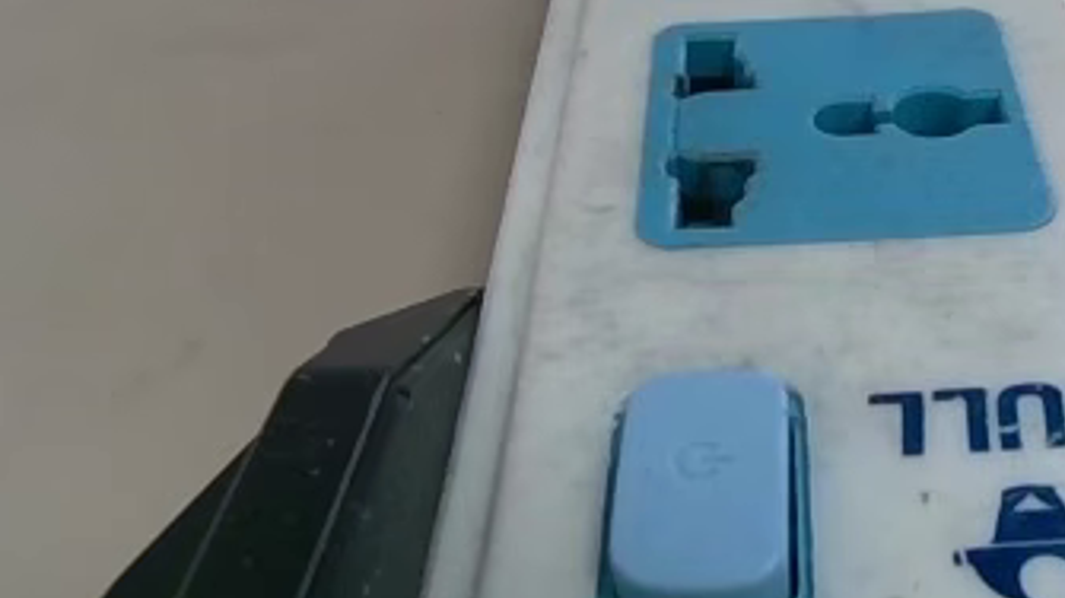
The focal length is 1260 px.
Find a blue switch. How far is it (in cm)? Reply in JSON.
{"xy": [704, 558], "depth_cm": 6.8}
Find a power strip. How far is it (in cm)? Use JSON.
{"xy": [859, 326], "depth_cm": 8.6}
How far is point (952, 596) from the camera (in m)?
0.07
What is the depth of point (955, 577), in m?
0.07
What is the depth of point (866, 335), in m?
0.09
